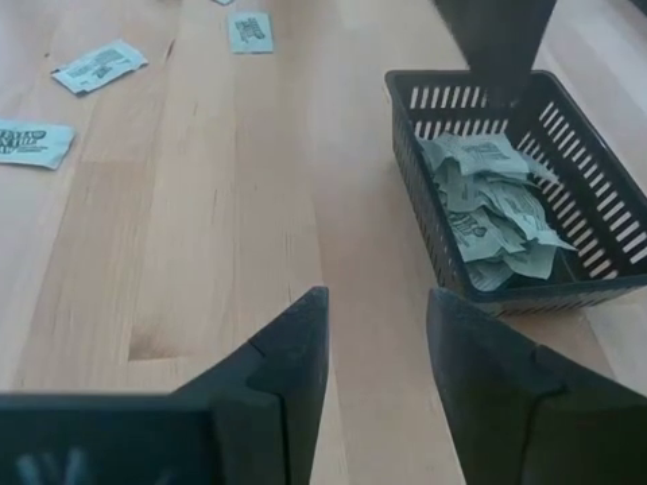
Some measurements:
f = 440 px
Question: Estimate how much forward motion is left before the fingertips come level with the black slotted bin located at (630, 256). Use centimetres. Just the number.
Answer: 10.7

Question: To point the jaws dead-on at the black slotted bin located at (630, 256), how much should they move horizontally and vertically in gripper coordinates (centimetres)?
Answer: right: 13.7 / down: 2.8

